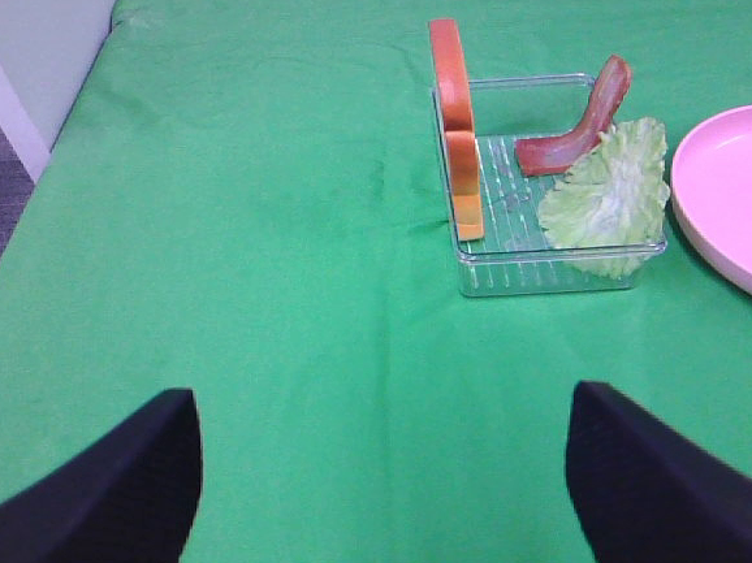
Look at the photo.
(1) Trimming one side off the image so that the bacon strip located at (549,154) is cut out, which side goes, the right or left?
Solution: right
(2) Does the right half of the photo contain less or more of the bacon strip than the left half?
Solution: more
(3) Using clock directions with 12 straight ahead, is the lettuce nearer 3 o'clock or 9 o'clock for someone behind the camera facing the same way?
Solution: 3 o'clock
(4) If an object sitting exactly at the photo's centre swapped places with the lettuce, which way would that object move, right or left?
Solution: right
